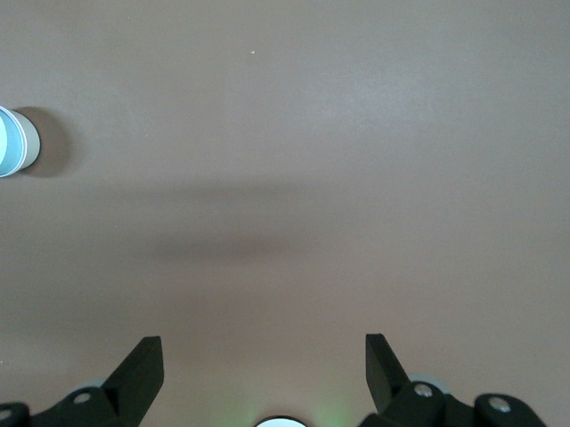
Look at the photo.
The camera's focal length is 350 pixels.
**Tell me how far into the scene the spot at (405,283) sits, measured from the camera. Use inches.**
24.0 in

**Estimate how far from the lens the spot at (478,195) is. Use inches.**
22.3 in

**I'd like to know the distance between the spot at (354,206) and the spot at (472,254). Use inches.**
8.7 in

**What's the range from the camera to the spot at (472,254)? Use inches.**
23.2 in

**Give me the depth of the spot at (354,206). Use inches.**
23.1 in

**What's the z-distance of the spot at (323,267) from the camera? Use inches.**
24.2 in

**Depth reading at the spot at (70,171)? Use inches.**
24.0 in

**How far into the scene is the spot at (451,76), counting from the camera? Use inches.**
20.9 in

